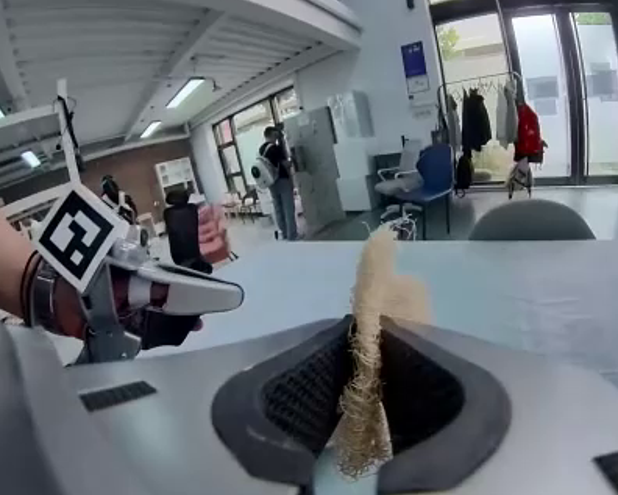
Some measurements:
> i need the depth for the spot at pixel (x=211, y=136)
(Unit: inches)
196.8 in
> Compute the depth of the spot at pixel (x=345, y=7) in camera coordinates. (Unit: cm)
210.7 cm
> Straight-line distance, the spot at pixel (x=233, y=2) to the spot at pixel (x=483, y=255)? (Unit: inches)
93.9 in
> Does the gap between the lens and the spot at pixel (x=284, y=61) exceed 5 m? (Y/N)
N
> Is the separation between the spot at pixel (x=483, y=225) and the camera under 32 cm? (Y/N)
N
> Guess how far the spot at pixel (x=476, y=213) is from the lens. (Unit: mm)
2174 mm
